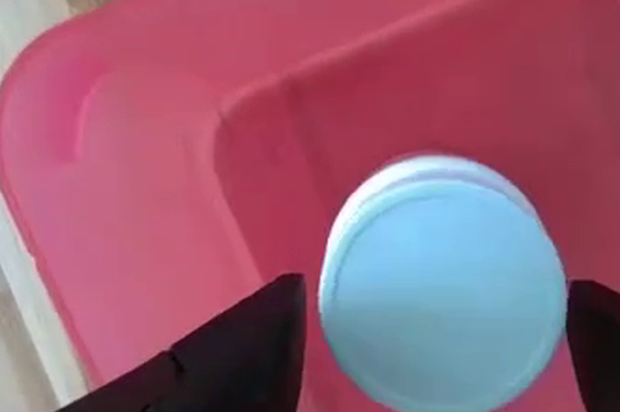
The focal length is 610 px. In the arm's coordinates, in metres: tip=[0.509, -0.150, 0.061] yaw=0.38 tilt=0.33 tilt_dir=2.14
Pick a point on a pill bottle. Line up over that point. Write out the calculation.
Pill bottle: pixel (442, 313)
Spot straight below the gripper: (448, 311)
Offset right in the picture ≈ -0.002 m
Offset up in the picture ≈ 0.004 m
Picture right, in the arm's axes = (cos(yaw), sin(yaw)) = (cos(0.38), sin(0.38)) = (0.929, 0.371)
Picture up, in the arm's axes = (-sin(yaw), cos(yaw)) = (-0.371, 0.929)
Move = offset right · picture right + offset up · picture up = -0.002 · (0.929, 0.371) + 0.004 · (-0.371, 0.929) = (-0.003, 0.003) m
Goal = tip + move = (0.509, -0.150) + (-0.003, 0.003) = (0.506, -0.147) m
Distance to move = √((-0.003)² + 0.003²) = 0.004 m
Lined up before moving (within 0.02 m)? 0.004 < 0.02, so yes
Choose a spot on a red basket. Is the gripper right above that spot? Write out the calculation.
Red basket: pixel (126, 220)
Spot straight below the gripper: (448, 311)
Offset right in the picture ≈ -0.066 m
Offset up in the picture ≈ 0.016 m
Picture right, in the arm's axes = (cos(yaw), sin(yaw)) = (cos(0.38), sin(0.38)) = (0.929, 0.371)
Picture up, in the arm's axes = (-sin(yaw), cos(yaw)) = (-0.371, 0.929)
Move = offset right · picture right + offset up · picture up = -0.066 · (0.929, 0.371) + 0.016 · (-0.371, 0.929) = (-0.067, -0.010) m
Goal = tip + move = (0.509, -0.150) + (-0.067, -0.010) = (0.442, -0.160) m
Distance to move = √((-0.067)² + (-0.010)²) = 0.068 m
Lined up (within 0.02 m)? 0.068 ≥ 0.02, so no
